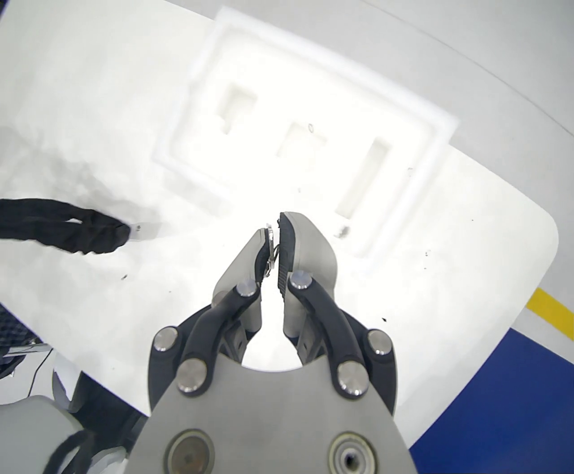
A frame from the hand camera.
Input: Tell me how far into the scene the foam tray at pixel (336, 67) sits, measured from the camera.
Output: Approx. 23.4 cm
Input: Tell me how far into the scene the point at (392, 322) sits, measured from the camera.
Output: Approx. 29.4 cm
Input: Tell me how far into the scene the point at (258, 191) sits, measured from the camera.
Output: Approx. 26.2 cm
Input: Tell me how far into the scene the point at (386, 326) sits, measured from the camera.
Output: Approx. 29.5 cm
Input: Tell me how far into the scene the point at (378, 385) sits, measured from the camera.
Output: Approx. 5.9 cm
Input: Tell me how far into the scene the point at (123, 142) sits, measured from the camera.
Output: Approx. 30.6 cm
